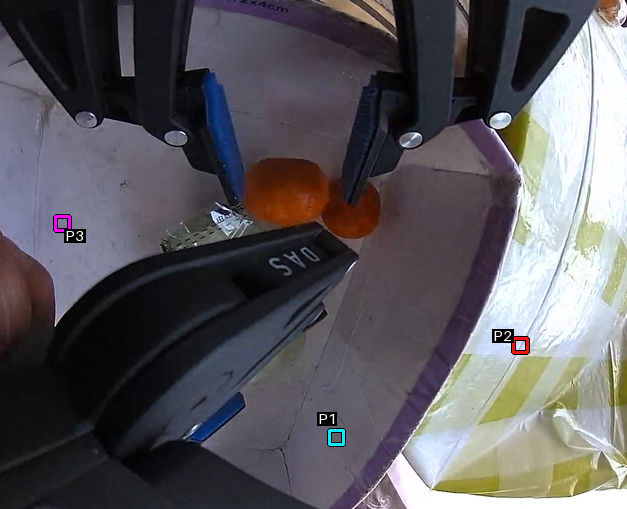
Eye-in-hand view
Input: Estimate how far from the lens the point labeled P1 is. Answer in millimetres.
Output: 189 millimeters
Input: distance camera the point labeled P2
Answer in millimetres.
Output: 144 millimeters
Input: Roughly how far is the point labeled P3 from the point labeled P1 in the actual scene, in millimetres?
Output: 244 millimeters
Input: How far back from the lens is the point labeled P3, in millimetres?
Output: 155 millimeters
